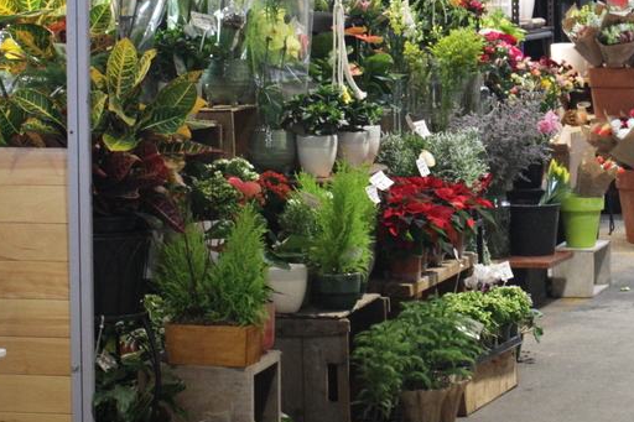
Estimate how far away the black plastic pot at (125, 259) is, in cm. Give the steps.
Edges: (122, 215), (121, 316)
Physical span ≈ 25.0 cm
Span in pixels = √((122 − 121)² + (316 − 215)²) = 101 px
Focal length ≈ 1730 px
Distance from the camera = focal length × physical span / span in pixels = 1730 × 25.0 / 101 = 428.2 cm
